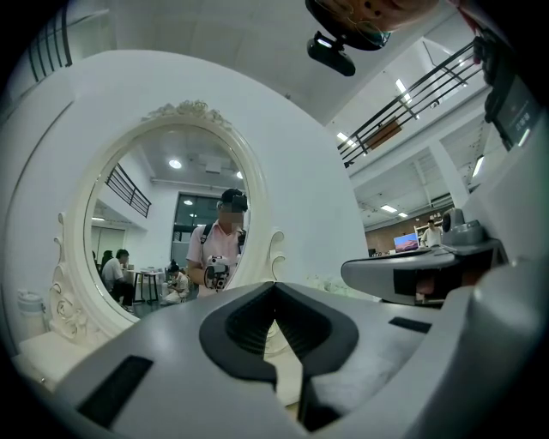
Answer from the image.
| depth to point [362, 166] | 2.31 metres. |
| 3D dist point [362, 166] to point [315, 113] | 2.73 metres. |
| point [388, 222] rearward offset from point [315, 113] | 1.29 metres. |
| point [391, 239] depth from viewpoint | 4.57 metres. |
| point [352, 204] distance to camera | 0.68 metres. |
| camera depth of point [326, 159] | 0.69 metres. |
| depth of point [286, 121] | 0.62 metres. |
